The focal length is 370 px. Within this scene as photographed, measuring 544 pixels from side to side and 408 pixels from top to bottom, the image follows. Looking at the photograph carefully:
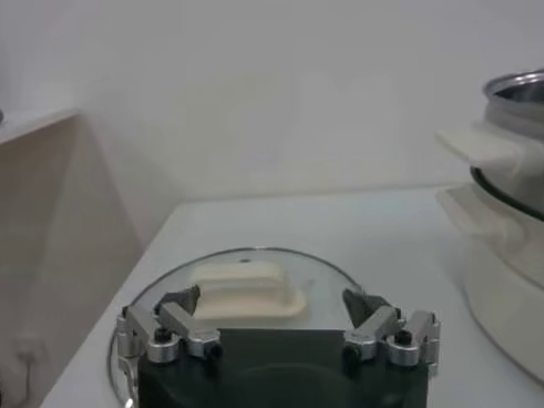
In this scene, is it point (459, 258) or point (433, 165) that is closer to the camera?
point (459, 258)

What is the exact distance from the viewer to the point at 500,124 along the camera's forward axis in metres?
0.280

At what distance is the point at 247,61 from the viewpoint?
2.003 feet

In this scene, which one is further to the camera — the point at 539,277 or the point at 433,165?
the point at 433,165

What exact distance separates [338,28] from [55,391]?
602mm

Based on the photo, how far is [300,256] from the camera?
49.3cm

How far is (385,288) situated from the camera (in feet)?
1.375

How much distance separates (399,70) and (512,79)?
255 mm

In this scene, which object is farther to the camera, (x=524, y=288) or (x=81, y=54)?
(x=81, y=54)

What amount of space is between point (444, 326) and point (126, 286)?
0.380m

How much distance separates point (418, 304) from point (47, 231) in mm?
764

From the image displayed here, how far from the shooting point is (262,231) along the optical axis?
57.2 centimetres

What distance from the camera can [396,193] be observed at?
2.119 feet

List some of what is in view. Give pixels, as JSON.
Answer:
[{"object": "round glass lid", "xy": [236, 286]}]

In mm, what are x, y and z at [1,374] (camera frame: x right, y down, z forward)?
(-770, 483, 990)

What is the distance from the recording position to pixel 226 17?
1.933 ft

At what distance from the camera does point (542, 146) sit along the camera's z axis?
0.243 meters

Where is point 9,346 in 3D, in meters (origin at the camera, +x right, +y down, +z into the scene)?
(-0.710, 0.384, 0.944)
